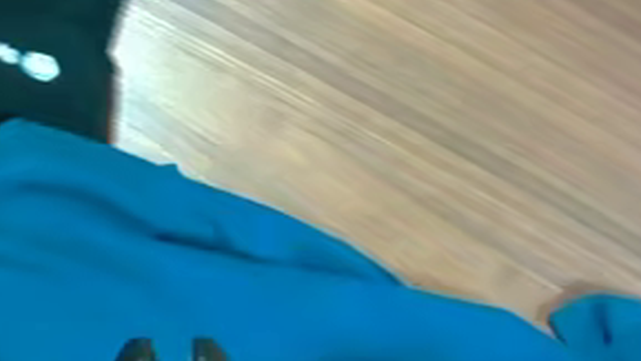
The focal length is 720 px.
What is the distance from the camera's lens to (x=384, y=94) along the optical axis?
0.484m

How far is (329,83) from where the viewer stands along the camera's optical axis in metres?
0.477

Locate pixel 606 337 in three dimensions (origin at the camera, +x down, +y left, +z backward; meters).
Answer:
(0.092, -0.165, -0.476)

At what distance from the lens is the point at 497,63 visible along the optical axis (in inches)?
19.92

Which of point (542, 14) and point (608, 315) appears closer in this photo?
point (608, 315)

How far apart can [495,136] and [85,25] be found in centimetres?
27.4

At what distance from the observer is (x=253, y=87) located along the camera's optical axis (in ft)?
1.524

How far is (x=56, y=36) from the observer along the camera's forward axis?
1.379 ft

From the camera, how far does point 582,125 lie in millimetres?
511

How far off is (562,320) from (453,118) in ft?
0.450

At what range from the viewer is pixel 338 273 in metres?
0.435

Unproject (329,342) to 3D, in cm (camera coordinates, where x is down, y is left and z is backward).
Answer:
(8.9, -0.3, -41.5)

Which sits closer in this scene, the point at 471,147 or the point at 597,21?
the point at 471,147

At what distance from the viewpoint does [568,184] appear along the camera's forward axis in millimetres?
500

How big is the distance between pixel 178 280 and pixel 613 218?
28.3cm

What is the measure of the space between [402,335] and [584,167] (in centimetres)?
17.3

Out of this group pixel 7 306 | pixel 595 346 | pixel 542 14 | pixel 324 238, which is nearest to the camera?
pixel 7 306

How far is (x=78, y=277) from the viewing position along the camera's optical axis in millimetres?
379

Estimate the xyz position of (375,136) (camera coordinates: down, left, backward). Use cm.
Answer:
(-2.9, -3.3, -47.7)

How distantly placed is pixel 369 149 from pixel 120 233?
0.170 meters

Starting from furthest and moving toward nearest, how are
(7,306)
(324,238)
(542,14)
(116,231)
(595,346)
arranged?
(542,14) > (595,346) > (324,238) > (116,231) > (7,306)

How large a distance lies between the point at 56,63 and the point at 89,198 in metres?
0.090

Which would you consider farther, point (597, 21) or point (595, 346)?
point (597, 21)
